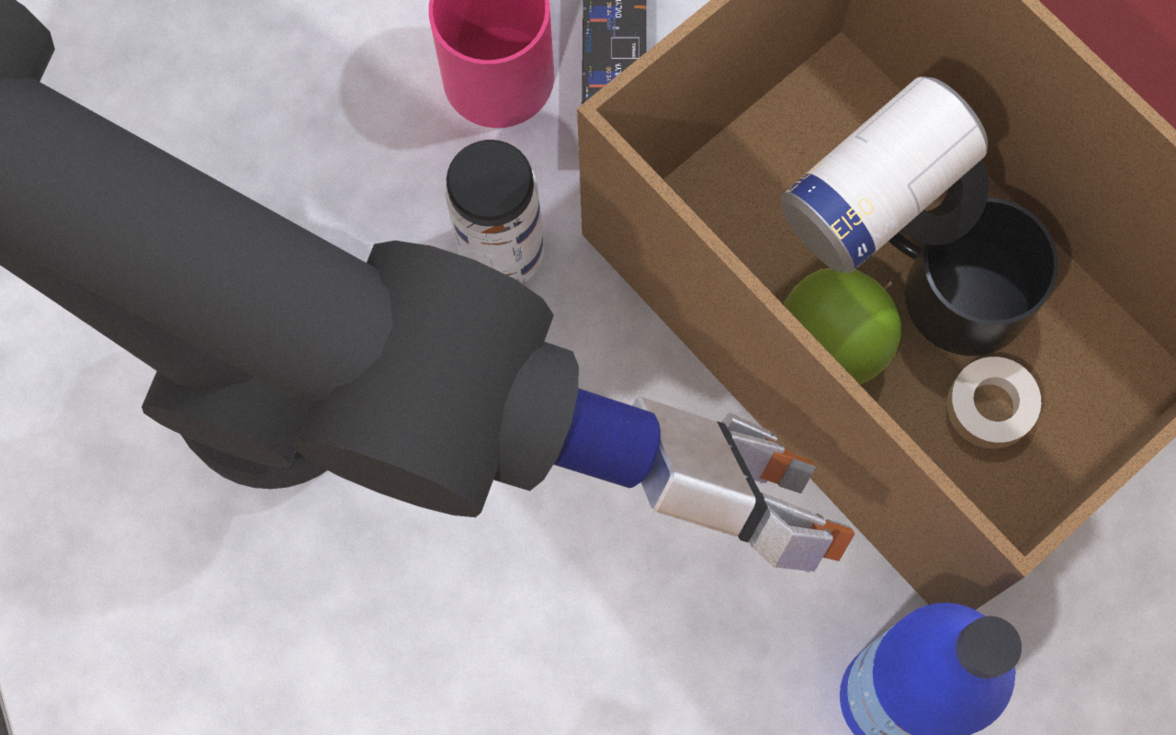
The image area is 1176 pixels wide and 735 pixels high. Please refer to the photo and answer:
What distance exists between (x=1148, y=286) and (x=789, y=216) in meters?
0.272

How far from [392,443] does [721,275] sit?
0.926ft

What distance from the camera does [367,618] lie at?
1.179 meters

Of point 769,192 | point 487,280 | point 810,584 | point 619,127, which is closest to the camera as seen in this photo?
point 487,280

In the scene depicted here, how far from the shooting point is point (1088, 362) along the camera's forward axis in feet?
4.005

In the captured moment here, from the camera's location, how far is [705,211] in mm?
1255

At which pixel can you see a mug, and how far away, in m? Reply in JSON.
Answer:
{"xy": [981, 280], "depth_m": 1.234}

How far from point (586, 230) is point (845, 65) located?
0.778ft

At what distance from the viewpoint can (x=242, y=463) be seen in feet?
3.852

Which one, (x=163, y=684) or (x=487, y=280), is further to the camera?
(x=163, y=684)

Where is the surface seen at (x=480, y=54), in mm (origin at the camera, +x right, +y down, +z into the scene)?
(-81, -234, 1290)

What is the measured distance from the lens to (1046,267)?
1180 millimetres

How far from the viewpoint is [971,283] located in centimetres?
123.3

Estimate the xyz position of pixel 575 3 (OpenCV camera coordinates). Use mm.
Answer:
(-9, -276, 1305)

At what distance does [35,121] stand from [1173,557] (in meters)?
0.801

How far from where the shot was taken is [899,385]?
1.217 m

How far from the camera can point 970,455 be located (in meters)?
1.203

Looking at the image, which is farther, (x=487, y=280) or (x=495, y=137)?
(x=495, y=137)

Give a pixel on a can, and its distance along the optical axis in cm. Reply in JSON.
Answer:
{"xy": [885, 174], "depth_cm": 105.5}
